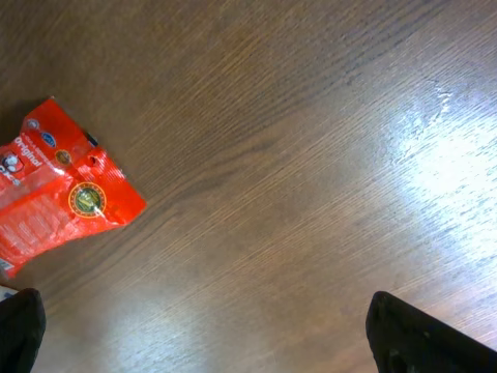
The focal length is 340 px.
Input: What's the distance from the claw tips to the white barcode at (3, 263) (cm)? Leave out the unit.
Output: 26.6
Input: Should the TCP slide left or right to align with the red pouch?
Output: left
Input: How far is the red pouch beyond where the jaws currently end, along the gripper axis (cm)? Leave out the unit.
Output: 15.6
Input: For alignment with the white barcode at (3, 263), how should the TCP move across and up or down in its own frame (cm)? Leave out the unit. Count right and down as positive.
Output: -17.7, 11.3
